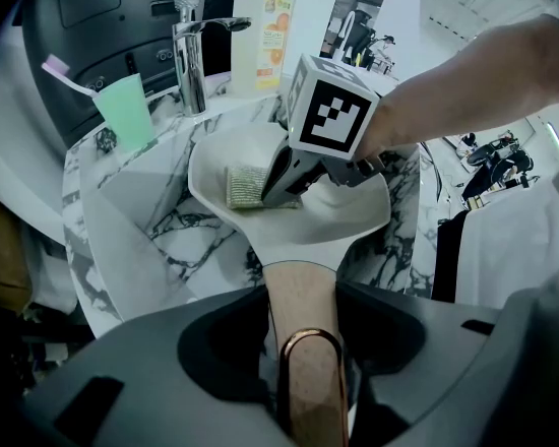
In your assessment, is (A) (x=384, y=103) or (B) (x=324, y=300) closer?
(B) (x=324, y=300)

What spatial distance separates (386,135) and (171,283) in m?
0.362

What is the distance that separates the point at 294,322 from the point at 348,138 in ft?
0.485

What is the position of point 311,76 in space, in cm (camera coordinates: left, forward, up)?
(-2.0, 7.9, 10.2)

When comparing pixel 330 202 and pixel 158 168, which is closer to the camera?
pixel 158 168

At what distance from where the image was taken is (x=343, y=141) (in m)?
0.120

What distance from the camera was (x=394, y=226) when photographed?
151 mm

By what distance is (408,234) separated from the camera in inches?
4.55

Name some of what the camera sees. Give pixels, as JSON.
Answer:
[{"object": "handle", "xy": [301, 296]}]

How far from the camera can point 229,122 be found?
25.2cm

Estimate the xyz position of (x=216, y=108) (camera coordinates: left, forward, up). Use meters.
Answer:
(0.121, 0.235, 0.211)

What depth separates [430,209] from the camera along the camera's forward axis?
0.120 metres

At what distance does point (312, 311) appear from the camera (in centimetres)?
8.5

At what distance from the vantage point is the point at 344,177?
15.7cm

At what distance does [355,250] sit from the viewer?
22.3 centimetres

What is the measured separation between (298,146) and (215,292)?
228mm

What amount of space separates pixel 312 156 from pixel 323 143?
2.6cm

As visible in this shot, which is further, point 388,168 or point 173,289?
point 388,168
